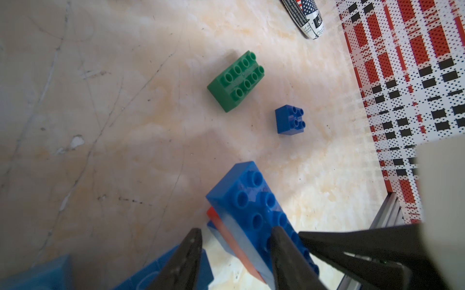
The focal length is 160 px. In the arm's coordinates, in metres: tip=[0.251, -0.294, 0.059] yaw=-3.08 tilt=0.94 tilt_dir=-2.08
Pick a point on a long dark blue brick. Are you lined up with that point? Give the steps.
Long dark blue brick: at (253, 200)
Spot straight below the gripper: (234, 235)
Offset right in the picture ≈ 0.010 m
Offset up in the picture ≈ 0.017 m
Picture right, in the arm's axes = (cos(yaw), sin(yaw)) = (cos(-3.08), sin(-3.08)) = (-0.998, -0.062)
Picture up, in the arm's axes = (-sin(yaw), cos(yaw)) = (0.062, -0.998)
Move = offset right · picture right + offset up · picture up = 0.010 · (-0.998, -0.062) + 0.017 · (0.062, -0.998) = (-0.009, -0.018) m
New position = tip + move = (0.251, -0.294) + (-0.009, -0.018) = (0.242, -0.312) m
Distance to move = √((-0.009)² + (-0.018)²) = 0.02012 m
Lined up (within 0.02 m)? 0.02012 ≥ 0.02, so no
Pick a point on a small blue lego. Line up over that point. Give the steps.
Small blue lego: at (289, 120)
Spot straight below the gripper: (234, 235)
Offset right in the picture ≈ 0.108 m
Offset up in the picture ≈ 0.105 m
Picture right, in the arm's axes = (cos(yaw), sin(yaw)) = (cos(-3.08), sin(-3.08)) = (-0.998, -0.062)
Picture up, in the arm's axes = (-sin(yaw), cos(yaw)) = (0.062, -0.998)
Move = offset right · picture right + offset up · picture up = 0.108 · (-0.998, -0.062) + 0.105 · (0.062, -0.998) = (-0.101, -0.111) m
New position = tip + move = (0.251, -0.294) + (-0.101, -0.111) = (0.150, -0.405) m
Distance to move = √((-0.101)² + (-0.111)²) = 0.150 m
Lined up before the move (within 0.02 m)? 0.150 ≥ 0.02, so no
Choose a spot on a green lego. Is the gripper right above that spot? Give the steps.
Green lego: at (236, 80)
Spot straight below the gripper: (234, 235)
Offset right in the picture ≈ 0.023 m
Offset up in the picture ≈ 0.123 m
Picture right, in the arm's axes = (cos(yaw), sin(yaw)) = (cos(-3.08), sin(-3.08)) = (-0.998, -0.062)
Picture up, in the arm's axes = (-sin(yaw), cos(yaw)) = (0.062, -0.998)
Move = offset right · picture right + offset up · picture up = 0.023 · (-0.998, -0.062) + 0.123 · (0.062, -0.998) = (-0.015, -0.124) m
New position = tip + move = (0.251, -0.294) + (-0.015, -0.124) = (0.236, -0.418) m
Distance to move = √((-0.015)² + (-0.124)²) = 0.125 m
Lined up (within 0.02 m)? 0.125 ≥ 0.02, so no
